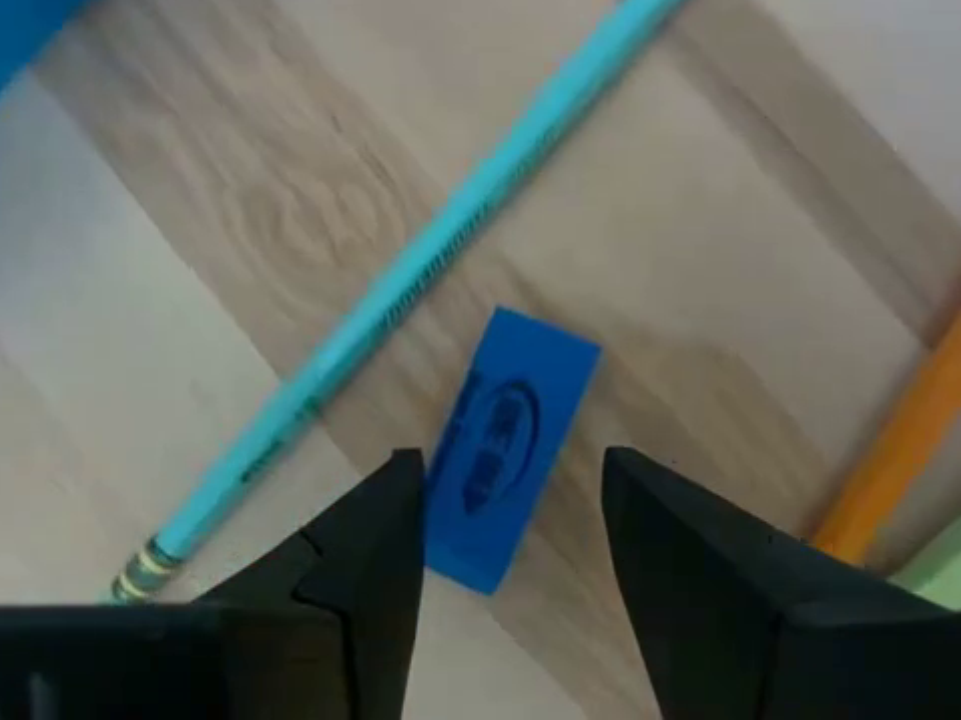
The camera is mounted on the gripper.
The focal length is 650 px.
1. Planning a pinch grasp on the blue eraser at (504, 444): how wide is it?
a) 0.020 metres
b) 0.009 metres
a) 0.020 metres
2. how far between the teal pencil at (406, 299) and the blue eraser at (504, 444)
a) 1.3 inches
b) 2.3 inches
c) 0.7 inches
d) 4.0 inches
a) 1.3 inches
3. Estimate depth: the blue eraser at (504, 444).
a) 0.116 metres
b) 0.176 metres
a) 0.116 metres
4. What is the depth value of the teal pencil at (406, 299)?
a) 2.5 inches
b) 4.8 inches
b) 4.8 inches
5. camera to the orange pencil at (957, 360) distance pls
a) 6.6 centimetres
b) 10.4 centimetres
b) 10.4 centimetres
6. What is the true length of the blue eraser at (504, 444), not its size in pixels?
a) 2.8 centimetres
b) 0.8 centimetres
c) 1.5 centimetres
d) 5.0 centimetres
d) 5.0 centimetres
